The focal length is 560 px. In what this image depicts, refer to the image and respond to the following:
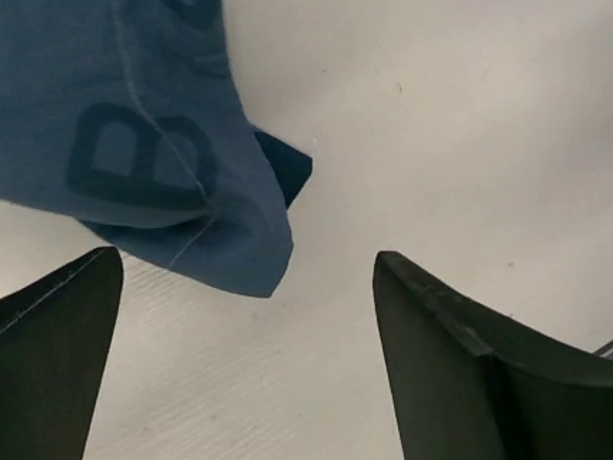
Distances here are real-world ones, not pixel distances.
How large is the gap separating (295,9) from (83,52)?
0.331ft

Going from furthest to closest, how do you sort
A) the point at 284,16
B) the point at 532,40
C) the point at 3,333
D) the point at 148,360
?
the point at 532,40 > the point at 148,360 > the point at 284,16 > the point at 3,333

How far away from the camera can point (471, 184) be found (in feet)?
1.023

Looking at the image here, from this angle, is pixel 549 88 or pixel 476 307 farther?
pixel 549 88

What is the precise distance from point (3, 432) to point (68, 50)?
0.483ft

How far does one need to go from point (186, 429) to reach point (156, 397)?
2.6 centimetres

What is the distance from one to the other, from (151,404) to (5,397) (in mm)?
206

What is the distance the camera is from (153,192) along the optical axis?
20.3 cm

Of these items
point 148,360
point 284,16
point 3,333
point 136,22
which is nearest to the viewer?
point 3,333

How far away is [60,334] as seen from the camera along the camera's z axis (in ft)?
0.352

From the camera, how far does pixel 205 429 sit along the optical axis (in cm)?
29.5

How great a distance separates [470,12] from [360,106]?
2.99 inches

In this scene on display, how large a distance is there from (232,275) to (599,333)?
265mm

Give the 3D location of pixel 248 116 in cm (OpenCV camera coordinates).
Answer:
(-2.7, -5.2, 25.6)

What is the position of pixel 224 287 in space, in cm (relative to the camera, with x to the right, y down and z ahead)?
(-3.7, 2.6, 25.2)

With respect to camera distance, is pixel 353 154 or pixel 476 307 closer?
pixel 476 307

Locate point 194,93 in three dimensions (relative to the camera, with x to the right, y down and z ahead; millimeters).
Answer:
(-47, -56, 226)

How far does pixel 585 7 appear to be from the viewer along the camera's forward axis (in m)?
0.308

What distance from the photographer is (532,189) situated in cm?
32.8

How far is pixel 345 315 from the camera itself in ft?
1.003

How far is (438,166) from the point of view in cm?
30.1

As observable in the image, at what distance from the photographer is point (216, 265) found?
0.241m

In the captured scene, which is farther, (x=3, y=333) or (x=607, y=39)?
(x=607, y=39)
